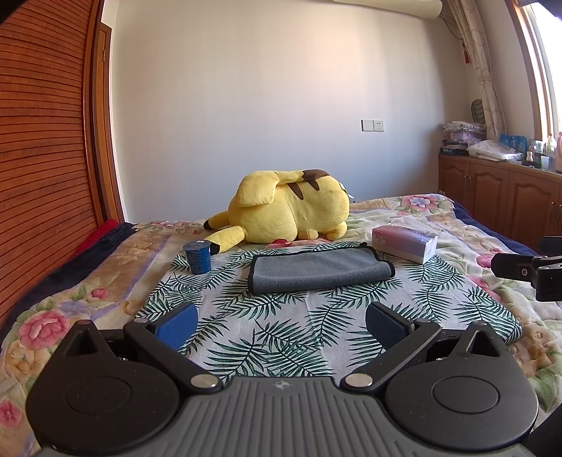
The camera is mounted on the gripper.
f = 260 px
Could you tell me how far apart the spot at column 308, row 71 and the spot at column 248, row 179 really are in feet? Round it.
4 ft.
The spot at column 84, row 250 — depth in feet? Round it.
2 ft.
How far off is the spot at column 129, row 104 from whoever took this picture in feet? Round it.
5 ft.
Of the spot at column 377, row 160 and the spot at column 97, row 230, which one is farther from the camera?
The spot at column 377, row 160.
